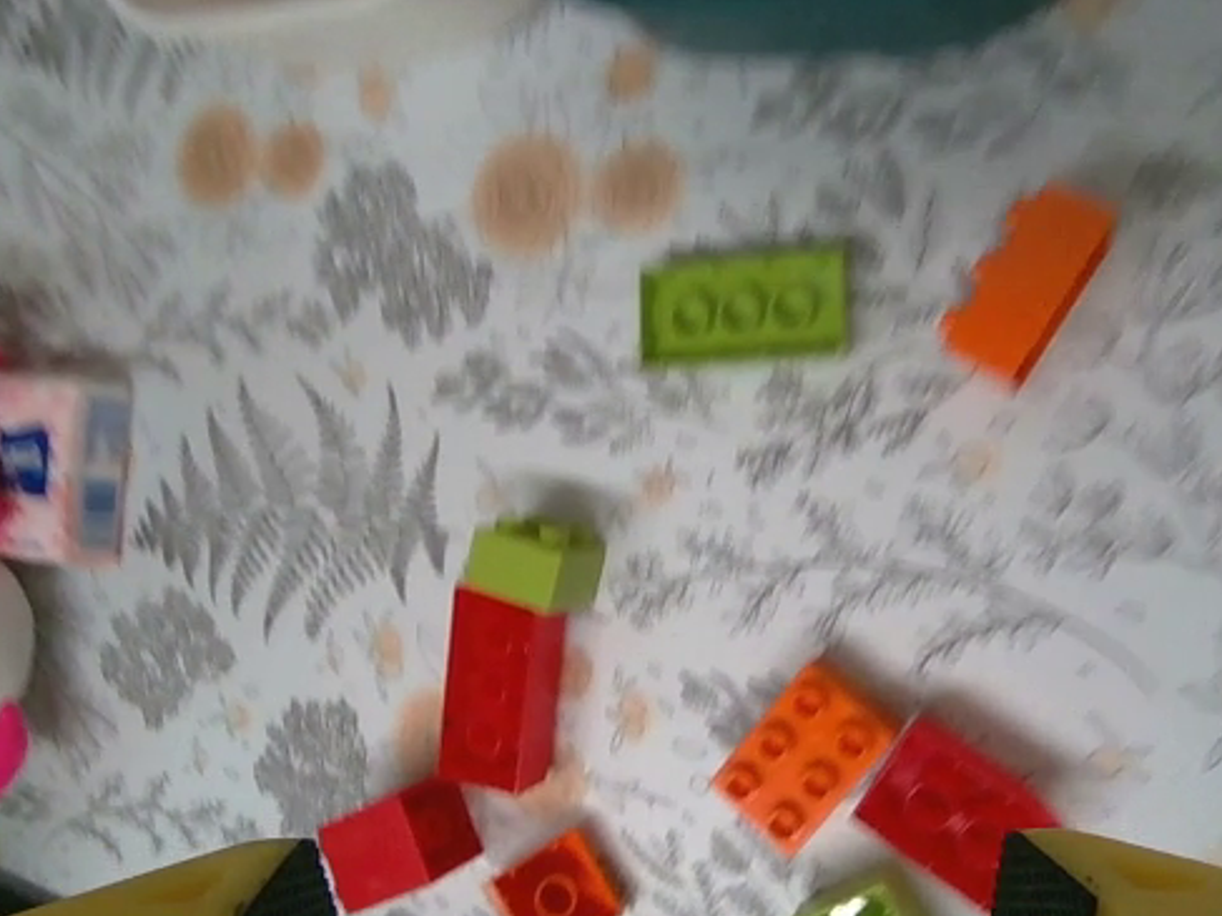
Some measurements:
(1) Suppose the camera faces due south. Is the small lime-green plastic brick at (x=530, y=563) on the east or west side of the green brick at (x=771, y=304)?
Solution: East
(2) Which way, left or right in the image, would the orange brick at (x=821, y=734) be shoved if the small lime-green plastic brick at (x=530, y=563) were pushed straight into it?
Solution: Right
